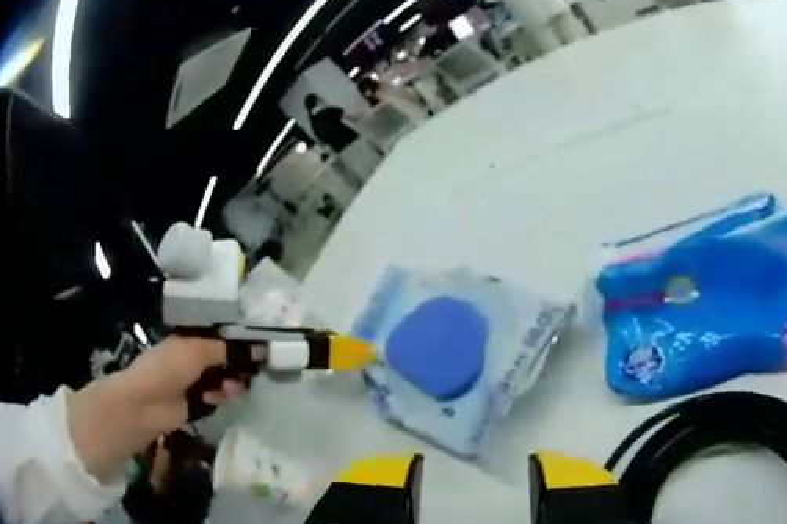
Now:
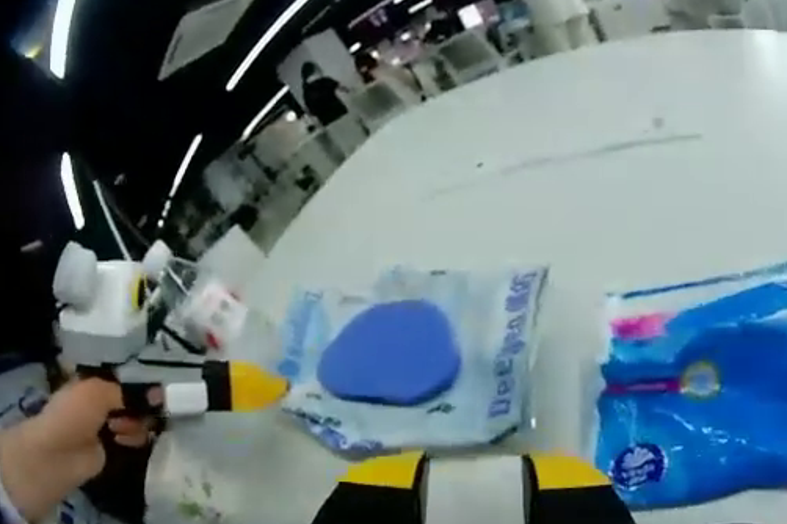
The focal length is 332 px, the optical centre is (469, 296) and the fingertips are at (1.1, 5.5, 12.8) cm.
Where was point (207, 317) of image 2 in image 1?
[270, 319]
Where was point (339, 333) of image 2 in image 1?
[403, 319]
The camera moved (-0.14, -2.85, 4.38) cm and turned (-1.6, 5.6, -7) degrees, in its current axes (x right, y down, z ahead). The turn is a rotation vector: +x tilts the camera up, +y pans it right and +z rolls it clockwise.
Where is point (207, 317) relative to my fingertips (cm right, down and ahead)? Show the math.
Same point in image 1: (270, 319)
Lens distortion: too large to triangulate
Depth by eye ≈ 22.2 cm
Right of the camera ≈ -22.7 cm
Down from the camera ≈ 1.8 cm
Offset = (right, down, depth) − fingertips = (-22.7, 1.8, 22.2) − (1.1, 5.5, 12.8) = (-23.8, -3.7, 9.4) cm
Between the fingers? no
